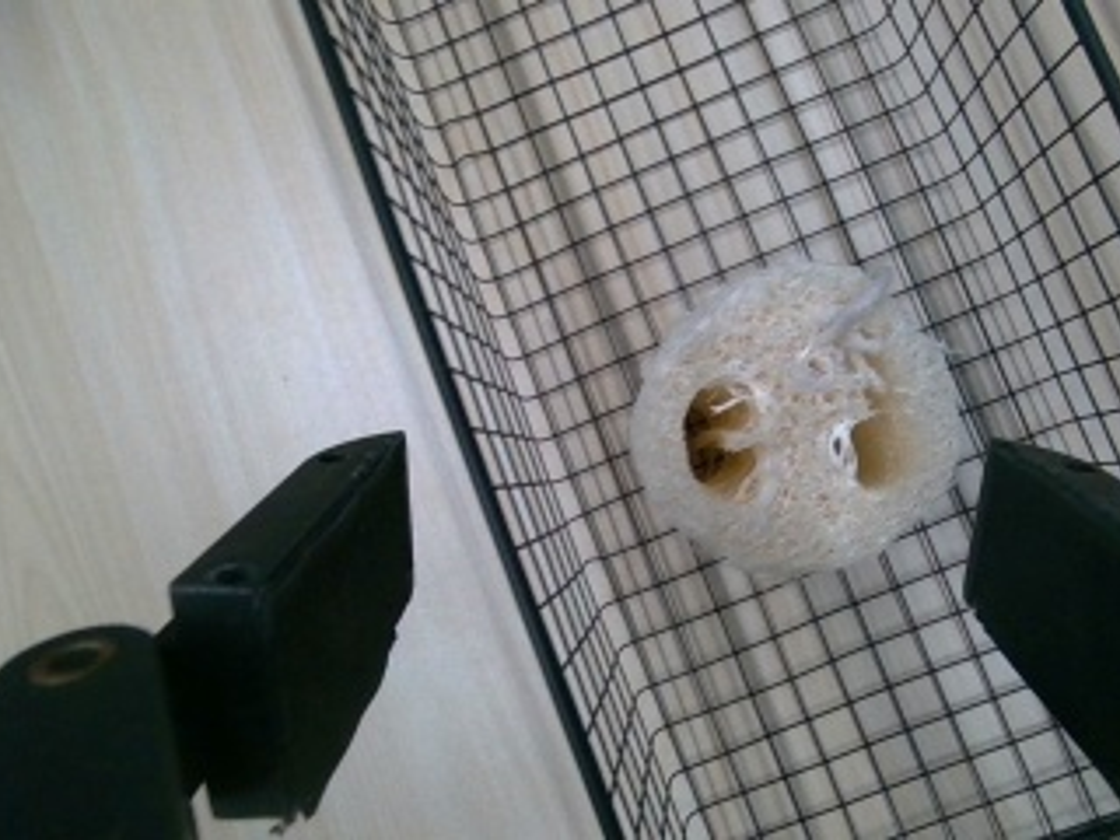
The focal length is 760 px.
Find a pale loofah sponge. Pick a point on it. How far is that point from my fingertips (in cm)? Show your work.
Where the fingertips would meet: pixel (674, 464), depth ≈ 11.2 cm
Pale loofah sponge: pixel (792, 414), depth ≈ 14.7 cm
Ahead = object depth - fingertip depth = 14.7 - 11.2 = 3.5 cm
Right of the fingertips ≈ 2.5 cm
Down from the fingertips ≈ -0.7 cm
Distance = √(ahead² + right² + down²) = √(3.5² + 2.5² + (-0.7)²) = 4.4 cm
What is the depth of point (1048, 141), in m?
0.224
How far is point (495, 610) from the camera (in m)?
0.233
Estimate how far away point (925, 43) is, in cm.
22.9
